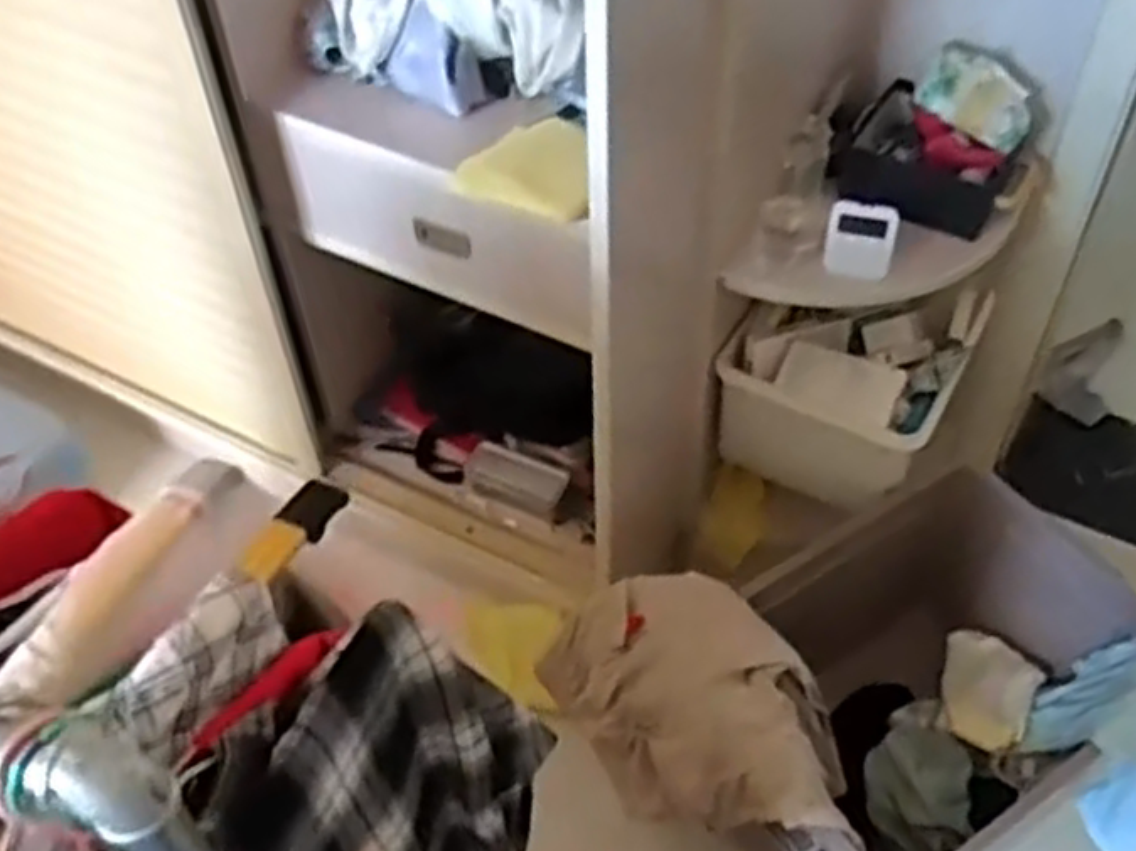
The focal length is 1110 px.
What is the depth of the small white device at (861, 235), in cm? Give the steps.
Endpoints: (866, 204), (854, 278)
Actual size ≈ 8.4 cm
Apparent size = √((866 - 854)² + (278 - 204)²) = 75 px
Depth = focal length × actual size / apparent size = 1110 × 8.4 / 75 = 124.3 cm
